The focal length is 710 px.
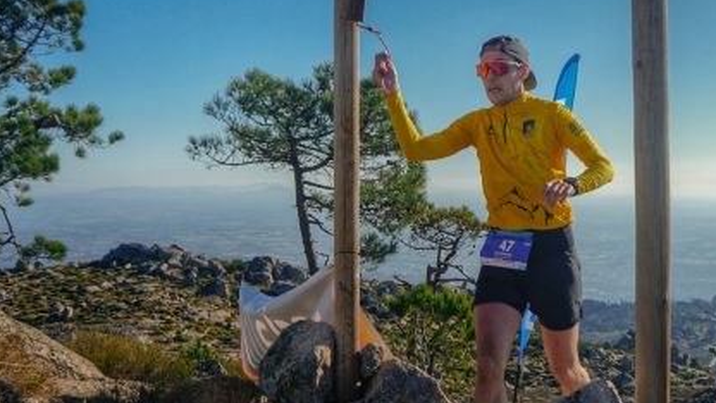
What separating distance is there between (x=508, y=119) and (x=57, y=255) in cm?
1525

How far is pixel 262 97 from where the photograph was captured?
20.8 m

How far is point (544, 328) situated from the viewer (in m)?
3.79

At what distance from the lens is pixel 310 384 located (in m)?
4.57

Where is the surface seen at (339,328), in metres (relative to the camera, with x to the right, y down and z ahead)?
(-0.11, 0.81, 4.75)

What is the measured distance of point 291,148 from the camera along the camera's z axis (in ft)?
69.3

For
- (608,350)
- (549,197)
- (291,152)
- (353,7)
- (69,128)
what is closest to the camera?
(549,197)

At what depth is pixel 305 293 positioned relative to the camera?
537 cm

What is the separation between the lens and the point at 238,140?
21037 millimetres

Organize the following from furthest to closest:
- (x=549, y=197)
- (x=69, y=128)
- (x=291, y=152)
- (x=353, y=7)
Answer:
(x=291, y=152) > (x=69, y=128) > (x=353, y=7) > (x=549, y=197)

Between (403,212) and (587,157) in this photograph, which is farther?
(403,212)

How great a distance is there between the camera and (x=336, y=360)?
4.73 m

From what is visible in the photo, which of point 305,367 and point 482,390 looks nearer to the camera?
point 482,390

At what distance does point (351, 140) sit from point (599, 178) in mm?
1738

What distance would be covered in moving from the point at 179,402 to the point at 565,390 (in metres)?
2.95

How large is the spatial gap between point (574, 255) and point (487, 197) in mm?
550

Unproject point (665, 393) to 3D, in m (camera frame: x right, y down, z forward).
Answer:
(1.47, 0.91, 3.45)

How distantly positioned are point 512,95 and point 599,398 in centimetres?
162

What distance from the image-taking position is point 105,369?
269 inches

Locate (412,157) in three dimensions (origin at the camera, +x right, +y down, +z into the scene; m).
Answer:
(0.34, -0.28, 4.37)

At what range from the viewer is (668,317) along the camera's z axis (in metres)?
3.40

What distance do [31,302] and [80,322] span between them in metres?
3.16

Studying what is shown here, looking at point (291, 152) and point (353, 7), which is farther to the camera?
point (291, 152)
